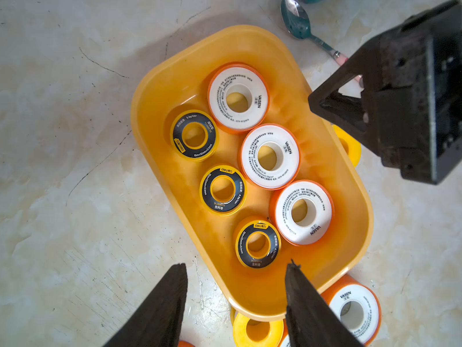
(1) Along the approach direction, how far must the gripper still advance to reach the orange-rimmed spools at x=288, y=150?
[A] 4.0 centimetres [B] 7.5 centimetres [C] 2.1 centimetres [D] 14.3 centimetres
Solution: [D] 14.3 centimetres
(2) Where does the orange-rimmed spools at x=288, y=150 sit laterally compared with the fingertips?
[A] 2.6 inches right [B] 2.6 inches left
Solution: [A] 2.6 inches right
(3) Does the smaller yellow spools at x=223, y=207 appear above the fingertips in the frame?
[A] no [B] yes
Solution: [B] yes
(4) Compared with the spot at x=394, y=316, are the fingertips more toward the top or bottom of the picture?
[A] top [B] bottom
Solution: [A] top
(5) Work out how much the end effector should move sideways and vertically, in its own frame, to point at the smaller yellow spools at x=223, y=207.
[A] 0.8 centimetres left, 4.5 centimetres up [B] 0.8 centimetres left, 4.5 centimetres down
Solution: [B] 0.8 centimetres left, 4.5 centimetres down
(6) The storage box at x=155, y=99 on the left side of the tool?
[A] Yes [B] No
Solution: [A] Yes
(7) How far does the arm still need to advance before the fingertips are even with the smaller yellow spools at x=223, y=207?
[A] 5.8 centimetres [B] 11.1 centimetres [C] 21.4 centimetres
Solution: [B] 11.1 centimetres
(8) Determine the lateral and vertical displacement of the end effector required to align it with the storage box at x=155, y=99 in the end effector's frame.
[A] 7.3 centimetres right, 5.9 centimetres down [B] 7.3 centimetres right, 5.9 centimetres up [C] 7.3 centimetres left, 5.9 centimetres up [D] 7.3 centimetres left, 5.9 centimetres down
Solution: [C] 7.3 centimetres left, 5.9 centimetres up
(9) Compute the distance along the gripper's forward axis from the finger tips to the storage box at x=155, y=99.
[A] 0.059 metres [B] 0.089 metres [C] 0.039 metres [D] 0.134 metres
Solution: [D] 0.134 metres
